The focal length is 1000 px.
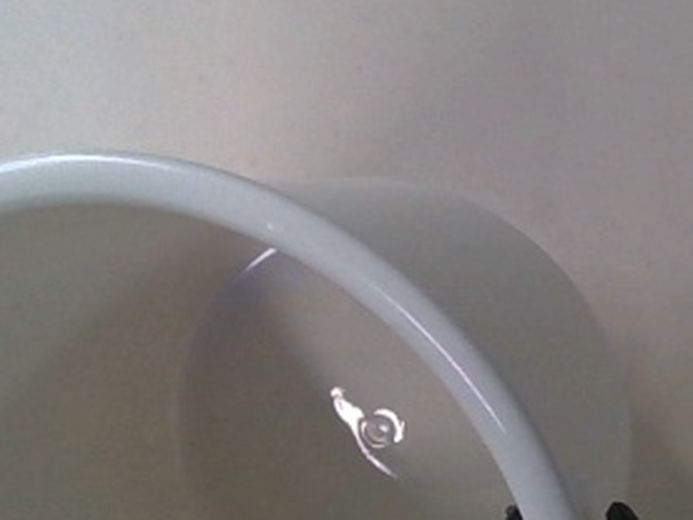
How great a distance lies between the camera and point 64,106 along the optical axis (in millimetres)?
214

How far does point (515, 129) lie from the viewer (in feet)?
0.635

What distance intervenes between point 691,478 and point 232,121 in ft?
0.375

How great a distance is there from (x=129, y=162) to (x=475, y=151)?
0.388 feet

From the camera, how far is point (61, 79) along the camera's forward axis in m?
0.215

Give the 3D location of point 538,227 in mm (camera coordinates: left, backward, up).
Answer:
(-38, -192, 6)

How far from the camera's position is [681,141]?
0.186 meters

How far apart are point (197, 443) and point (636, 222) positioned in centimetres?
9.1

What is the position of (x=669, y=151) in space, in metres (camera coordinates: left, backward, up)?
(-0.062, -0.187, 0.021)

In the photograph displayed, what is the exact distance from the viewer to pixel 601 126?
190 mm

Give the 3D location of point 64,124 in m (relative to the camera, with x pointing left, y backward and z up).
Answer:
(0.056, -0.214, 0.027)

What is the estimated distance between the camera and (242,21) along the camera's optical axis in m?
0.207

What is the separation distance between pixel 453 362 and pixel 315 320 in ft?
0.351

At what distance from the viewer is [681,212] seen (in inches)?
7.30

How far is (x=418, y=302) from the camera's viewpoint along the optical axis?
0.080 m

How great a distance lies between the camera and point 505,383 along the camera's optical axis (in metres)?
0.080
